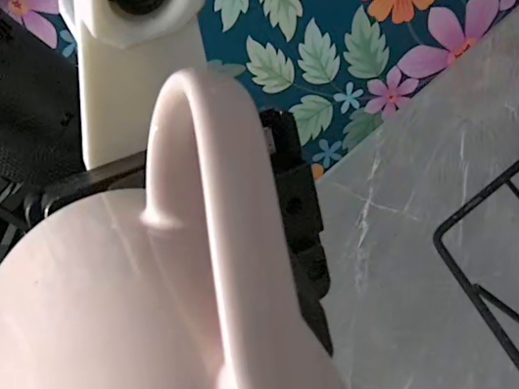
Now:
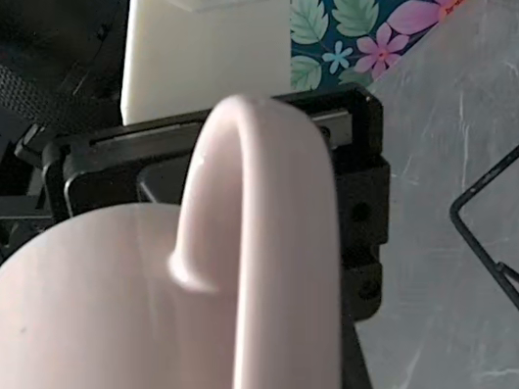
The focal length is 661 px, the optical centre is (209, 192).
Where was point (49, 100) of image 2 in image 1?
moved
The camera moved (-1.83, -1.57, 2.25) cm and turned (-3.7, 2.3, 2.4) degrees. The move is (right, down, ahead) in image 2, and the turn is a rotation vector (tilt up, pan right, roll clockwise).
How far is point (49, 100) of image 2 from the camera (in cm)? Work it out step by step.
In image 1: it moved, so can't triangulate
Depth ≈ 23.1 cm
